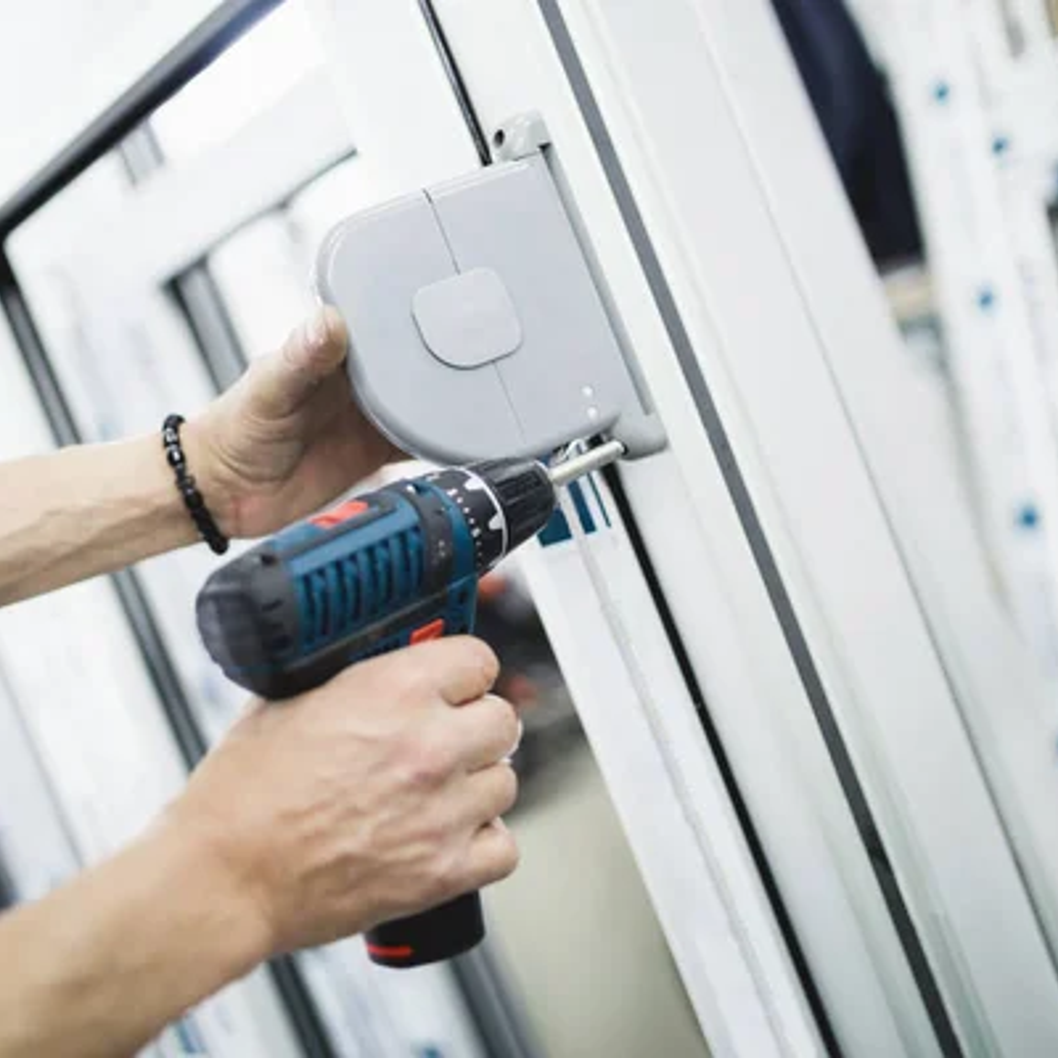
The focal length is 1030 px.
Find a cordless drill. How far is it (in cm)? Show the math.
Pixel: (379, 607)
Endpoints: (368, 950), (411, 480)
Apparent size = √((411 − 368)² + (950 − 480)²) = 472 px
Physical size ≈ 16.8 cm
Depth = focal length × physical size ÷ apparent size = 1030 × 16.8 ÷ 472 = 36.7 cm
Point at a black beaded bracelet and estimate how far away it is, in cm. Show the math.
Pixel: (191, 488)
Endpoints: (165, 421), (218, 554)
Apparent size = √((218 − 165)² + (554 − 421)²) = 143 px
Physical size ≈ 7.2 cm
Depth = focal length × physical size ÷ apparent size = 1030 × 7.2 ÷ 143 = 51.9 cm
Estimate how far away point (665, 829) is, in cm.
45.2
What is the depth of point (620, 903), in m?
0.624
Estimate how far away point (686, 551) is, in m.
0.429
